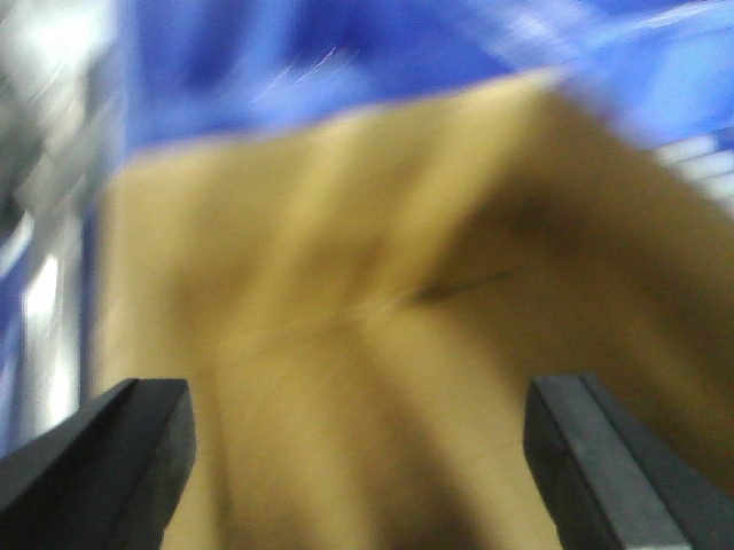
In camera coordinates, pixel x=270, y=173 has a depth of 337 mm.
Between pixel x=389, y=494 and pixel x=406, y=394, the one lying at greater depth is pixel x=406, y=394.
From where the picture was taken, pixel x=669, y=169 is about 347 mm away.
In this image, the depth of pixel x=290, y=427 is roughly 406 mm.
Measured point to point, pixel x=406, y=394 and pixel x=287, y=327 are 106 mm apart.
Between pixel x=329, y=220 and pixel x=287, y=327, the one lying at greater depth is pixel x=287, y=327.
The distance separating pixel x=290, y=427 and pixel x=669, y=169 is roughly 301 mm.
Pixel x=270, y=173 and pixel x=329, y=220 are 62 mm apart.
